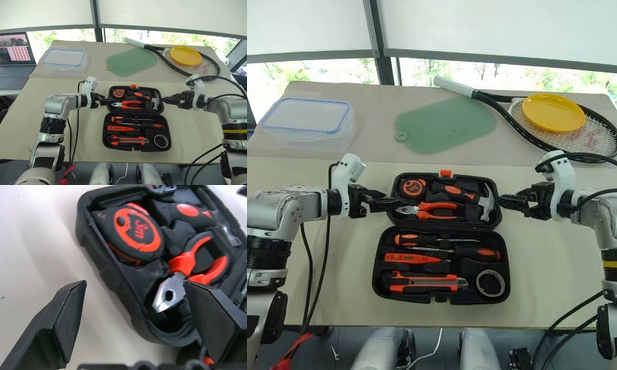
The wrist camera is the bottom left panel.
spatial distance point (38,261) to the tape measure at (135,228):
3 inches
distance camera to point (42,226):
5 inches
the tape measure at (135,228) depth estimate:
5 inches
